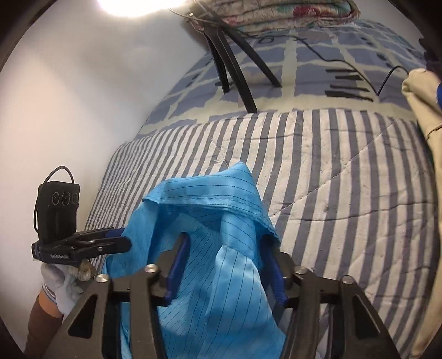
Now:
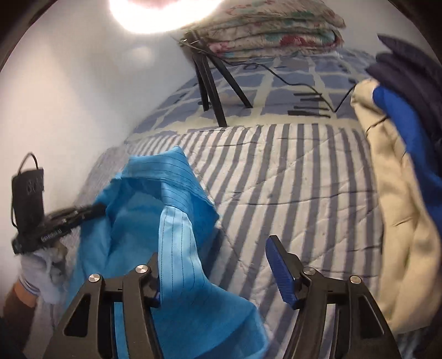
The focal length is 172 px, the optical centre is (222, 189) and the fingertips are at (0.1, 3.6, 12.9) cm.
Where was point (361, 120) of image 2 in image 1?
[417, 115]
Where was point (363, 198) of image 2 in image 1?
[419, 210]
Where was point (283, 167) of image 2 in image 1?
[337, 169]
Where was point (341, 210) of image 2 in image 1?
[399, 225]
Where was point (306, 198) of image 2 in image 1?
[366, 211]
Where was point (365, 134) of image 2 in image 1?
[422, 133]
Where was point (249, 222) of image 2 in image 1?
[304, 244]
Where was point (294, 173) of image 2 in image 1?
[350, 177]
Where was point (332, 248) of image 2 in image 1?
[388, 271]
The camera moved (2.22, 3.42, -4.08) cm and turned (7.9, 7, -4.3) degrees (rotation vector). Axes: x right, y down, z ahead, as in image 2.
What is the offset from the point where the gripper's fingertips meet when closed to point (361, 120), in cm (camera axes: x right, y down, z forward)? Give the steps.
In image 1: (417, 115)
Lens distortion: too large to triangulate
Estimated depth: about 15.0 cm
Right of the camera: about 17.4 cm
Down from the camera: about -8.6 cm
Offset = (right, down, depth) - fingertips = (17.4, -8.6, 15.0) - (0.1, 3.6, 12.9) = (17.3, -12.2, 2.1) cm
Would closing now pinch that exact spot? no
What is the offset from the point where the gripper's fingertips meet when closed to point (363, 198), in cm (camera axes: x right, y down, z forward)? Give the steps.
In image 1: (419, 210)
Lens distortion: too large to triangulate
Estimated depth: about 12.9 cm
Right of the camera: about 14.0 cm
Down from the camera: about 0.9 cm
Offset = (right, down, depth) - fingertips = (14.0, 0.9, 12.9) - (0.1, 3.6, 12.9) = (13.9, -2.7, 0.0) cm
Would closing now pinch that exact spot? no
